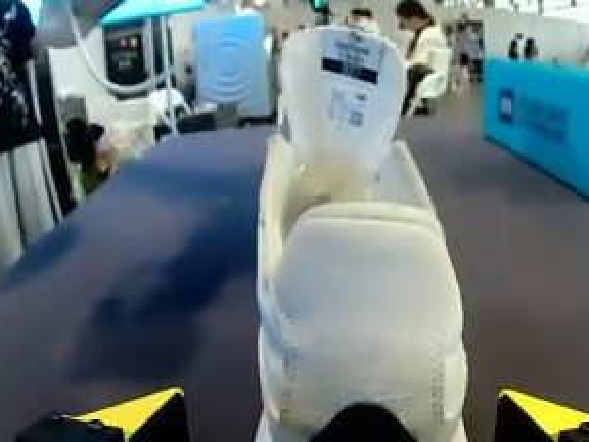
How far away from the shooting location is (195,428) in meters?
0.192

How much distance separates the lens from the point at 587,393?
0.171m

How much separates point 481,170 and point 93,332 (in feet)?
1.586

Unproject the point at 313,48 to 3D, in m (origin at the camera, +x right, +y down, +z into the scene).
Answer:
(0.009, -0.092, 0.215)

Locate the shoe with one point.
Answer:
(356, 291)

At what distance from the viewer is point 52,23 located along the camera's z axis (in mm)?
591

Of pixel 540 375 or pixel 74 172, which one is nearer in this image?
pixel 540 375

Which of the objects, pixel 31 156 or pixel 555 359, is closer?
pixel 555 359

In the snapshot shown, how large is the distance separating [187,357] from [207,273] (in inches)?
4.06

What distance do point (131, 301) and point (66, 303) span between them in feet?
0.208

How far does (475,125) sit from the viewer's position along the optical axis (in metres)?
0.785

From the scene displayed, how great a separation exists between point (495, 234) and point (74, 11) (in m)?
0.684

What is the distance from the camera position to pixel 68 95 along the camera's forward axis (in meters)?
3.019

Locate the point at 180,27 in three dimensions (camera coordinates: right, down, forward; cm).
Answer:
(-124.9, -205.5, 417.0)

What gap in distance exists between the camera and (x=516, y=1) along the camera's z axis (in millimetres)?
6126

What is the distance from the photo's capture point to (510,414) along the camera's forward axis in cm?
9.5

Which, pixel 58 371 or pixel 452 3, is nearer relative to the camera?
pixel 58 371

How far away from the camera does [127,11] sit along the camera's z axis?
1.618 m
